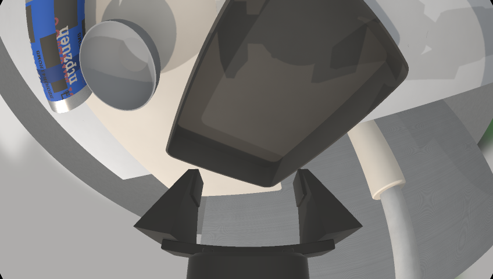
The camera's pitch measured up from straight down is 47°.
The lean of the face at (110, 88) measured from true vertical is 31°.
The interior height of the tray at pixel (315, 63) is 3.1 cm.
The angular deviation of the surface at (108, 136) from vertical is 89°.
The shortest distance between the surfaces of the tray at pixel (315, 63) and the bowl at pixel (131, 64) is 2.2 cm.
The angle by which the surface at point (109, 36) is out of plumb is 49°.
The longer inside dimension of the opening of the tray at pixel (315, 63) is 20.7 cm.
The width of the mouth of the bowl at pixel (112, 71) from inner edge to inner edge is 8.0 cm.
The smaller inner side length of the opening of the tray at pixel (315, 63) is 13.6 cm.
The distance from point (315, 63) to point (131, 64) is 16.7 cm.
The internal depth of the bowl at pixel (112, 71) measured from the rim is 3.2 cm.
